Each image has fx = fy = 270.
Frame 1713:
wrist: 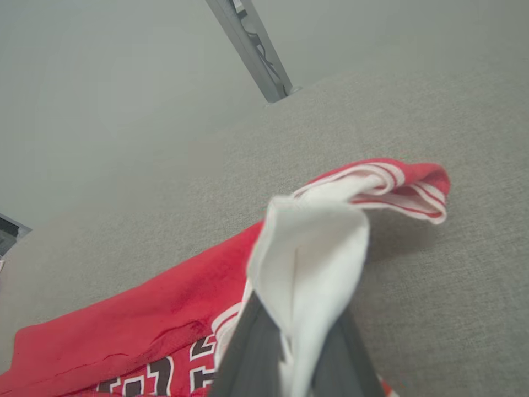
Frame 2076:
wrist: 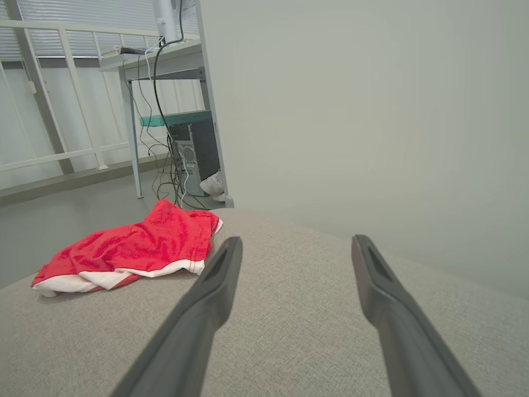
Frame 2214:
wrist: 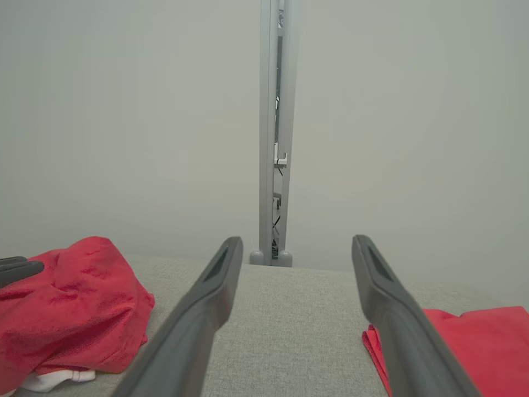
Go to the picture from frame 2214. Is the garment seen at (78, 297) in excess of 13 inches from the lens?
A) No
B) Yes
A
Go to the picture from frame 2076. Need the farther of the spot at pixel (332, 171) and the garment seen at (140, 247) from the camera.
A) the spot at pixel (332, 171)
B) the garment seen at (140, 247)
A
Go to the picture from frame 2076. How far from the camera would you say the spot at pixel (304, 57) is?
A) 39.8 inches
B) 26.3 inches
B
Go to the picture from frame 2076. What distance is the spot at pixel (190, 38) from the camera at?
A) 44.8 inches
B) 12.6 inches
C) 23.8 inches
A
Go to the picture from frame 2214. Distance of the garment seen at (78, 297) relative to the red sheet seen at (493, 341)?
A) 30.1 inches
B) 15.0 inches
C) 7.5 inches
B
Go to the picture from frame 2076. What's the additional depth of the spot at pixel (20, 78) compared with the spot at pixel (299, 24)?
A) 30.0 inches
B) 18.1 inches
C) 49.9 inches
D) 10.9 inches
C
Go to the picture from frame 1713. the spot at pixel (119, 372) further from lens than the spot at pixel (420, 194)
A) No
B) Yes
B
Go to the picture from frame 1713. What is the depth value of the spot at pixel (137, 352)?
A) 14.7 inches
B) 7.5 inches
B
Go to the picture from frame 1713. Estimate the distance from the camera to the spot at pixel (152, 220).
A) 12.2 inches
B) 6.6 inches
A
